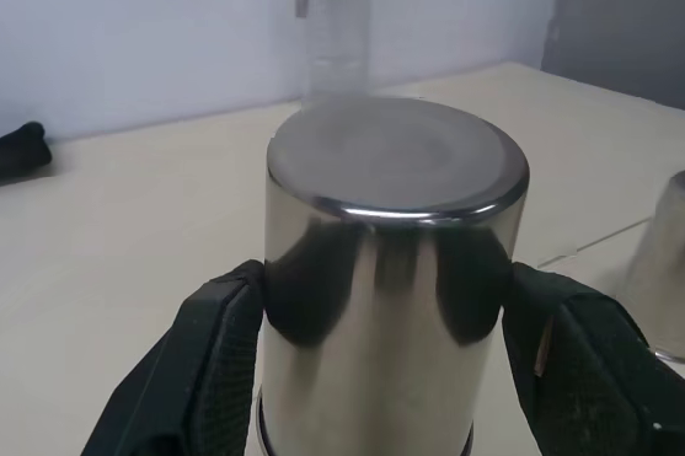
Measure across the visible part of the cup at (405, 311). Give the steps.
Real size ≈ 4.6 cm
Opposite edges: (264, 305), (497, 315)
Apparent size = sqrt((497 - 264)^2 + (315 - 305)^2) = 233 px
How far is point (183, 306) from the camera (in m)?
0.080
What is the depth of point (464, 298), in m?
0.084
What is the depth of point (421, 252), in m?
0.077
